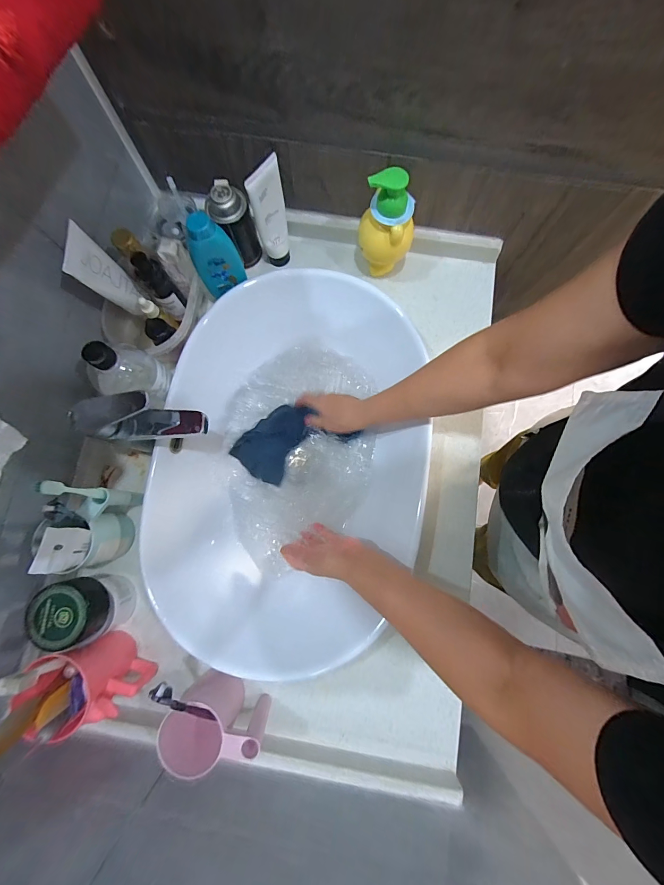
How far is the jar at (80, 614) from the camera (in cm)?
45.2
